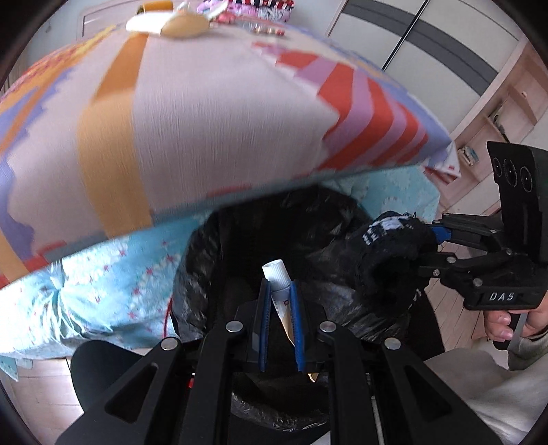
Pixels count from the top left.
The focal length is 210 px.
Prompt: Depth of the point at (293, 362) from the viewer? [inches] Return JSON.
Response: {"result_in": 9.5}

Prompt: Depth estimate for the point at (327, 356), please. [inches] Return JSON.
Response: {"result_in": 2.6}

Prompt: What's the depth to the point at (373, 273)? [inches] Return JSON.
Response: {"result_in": 4.2}

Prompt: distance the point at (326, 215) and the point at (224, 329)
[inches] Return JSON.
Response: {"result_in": 7.2}

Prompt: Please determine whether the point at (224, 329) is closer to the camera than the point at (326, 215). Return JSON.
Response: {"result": true}

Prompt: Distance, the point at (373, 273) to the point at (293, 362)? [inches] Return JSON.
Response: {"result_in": 8.0}

